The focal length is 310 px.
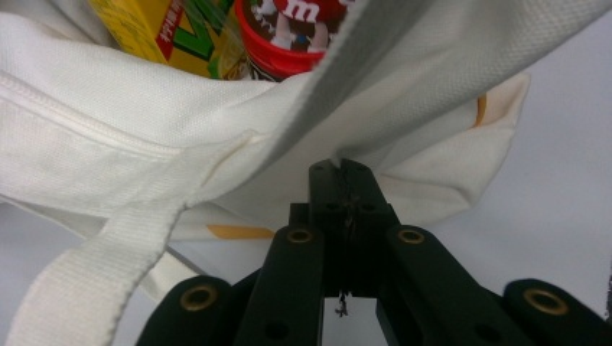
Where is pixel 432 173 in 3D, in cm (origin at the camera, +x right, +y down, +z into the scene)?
(6.7, 0.1, 16.6)

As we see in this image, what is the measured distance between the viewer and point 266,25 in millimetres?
132

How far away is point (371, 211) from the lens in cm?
7.8

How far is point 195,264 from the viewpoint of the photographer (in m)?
0.165

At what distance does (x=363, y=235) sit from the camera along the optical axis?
0.078 metres

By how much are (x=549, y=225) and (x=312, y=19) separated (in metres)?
0.166

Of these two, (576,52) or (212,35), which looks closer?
(212,35)

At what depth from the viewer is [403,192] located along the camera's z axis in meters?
0.170

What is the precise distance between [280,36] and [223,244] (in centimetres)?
10.8

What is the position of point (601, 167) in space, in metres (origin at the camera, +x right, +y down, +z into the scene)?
(0.176, -0.003, 0.185)

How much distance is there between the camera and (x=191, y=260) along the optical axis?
16.6 centimetres

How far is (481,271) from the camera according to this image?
162mm

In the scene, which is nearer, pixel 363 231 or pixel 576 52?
pixel 363 231

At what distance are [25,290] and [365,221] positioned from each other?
185 millimetres

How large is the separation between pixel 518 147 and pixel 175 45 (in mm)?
200

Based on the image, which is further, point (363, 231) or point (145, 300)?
point (145, 300)

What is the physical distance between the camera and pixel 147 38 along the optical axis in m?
0.137

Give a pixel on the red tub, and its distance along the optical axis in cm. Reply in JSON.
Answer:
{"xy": [289, 36], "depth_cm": 12.9}
